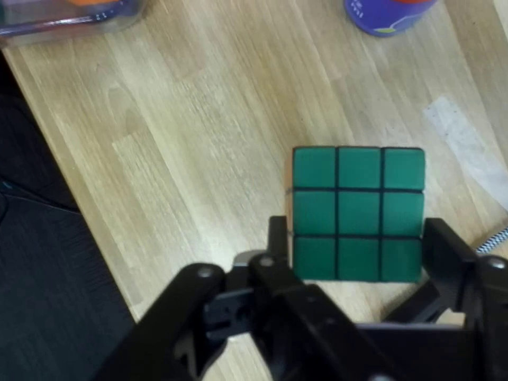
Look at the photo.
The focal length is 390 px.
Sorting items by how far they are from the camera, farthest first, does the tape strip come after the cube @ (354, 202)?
No.
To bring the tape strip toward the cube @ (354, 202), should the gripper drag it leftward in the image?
Yes.
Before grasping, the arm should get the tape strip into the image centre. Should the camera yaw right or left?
Right.
